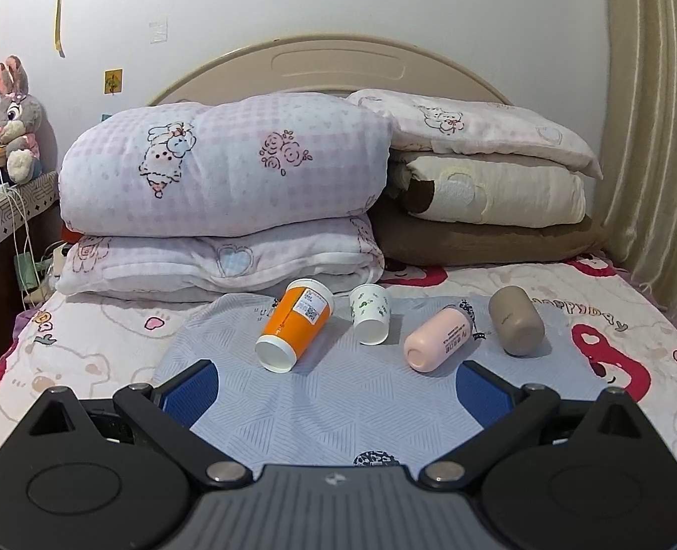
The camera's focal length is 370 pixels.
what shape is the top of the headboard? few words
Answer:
a curved arch
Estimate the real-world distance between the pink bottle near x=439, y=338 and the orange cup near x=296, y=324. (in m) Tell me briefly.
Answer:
approx 0.201 m
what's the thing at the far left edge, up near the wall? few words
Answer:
a plush bunny toy
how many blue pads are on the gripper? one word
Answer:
Two
